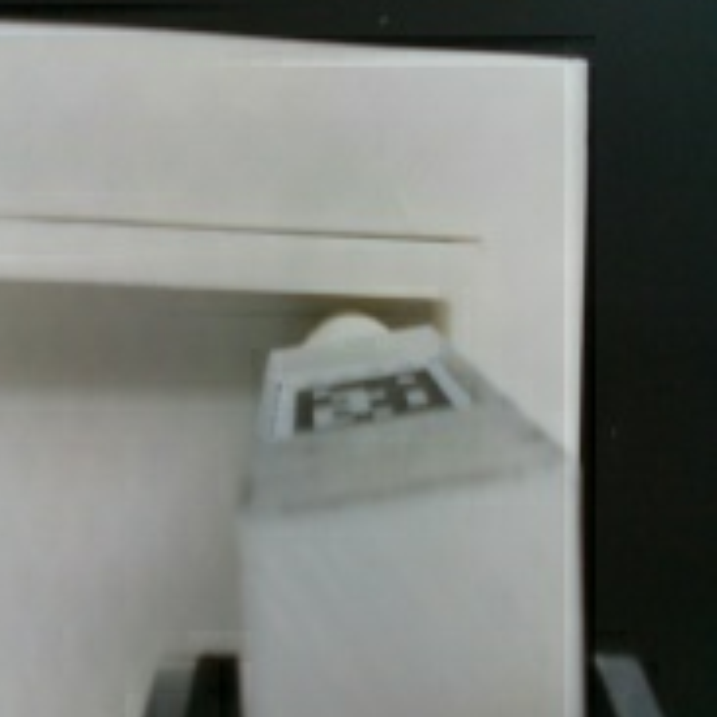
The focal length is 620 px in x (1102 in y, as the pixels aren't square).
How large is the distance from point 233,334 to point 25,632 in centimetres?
6.5

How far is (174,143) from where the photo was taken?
0.121 meters

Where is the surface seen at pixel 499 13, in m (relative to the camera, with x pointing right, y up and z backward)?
(0.034, 0.046, -0.150)

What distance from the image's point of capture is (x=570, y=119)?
0.413 ft

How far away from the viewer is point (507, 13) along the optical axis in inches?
5.90

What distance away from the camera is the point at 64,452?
0.484 feet

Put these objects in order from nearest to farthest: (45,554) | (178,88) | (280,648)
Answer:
(280,648), (178,88), (45,554)

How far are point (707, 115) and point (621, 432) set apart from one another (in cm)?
4.8

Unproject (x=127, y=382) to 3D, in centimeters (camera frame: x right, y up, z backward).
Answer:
(-5.5, -0.3, -14.7)

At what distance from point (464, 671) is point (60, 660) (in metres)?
0.124

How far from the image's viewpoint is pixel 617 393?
0.156 meters

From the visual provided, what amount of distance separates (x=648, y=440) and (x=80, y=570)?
0.141 metres

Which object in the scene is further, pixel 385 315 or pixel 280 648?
pixel 385 315

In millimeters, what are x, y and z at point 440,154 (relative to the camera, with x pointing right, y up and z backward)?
(16, 23, -124)

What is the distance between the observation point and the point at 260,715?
6.0 centimetres

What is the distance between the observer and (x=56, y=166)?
0.392ft

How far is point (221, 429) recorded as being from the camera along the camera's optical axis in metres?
0.149

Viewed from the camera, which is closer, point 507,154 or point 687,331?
point 507,154

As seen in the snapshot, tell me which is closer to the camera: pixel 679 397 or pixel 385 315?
pixel 385 315

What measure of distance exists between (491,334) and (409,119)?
3.0cm

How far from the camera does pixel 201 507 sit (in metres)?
0.150

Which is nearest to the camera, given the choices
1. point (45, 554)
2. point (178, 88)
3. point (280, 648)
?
point (280, 648)

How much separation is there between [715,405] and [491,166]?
76mm
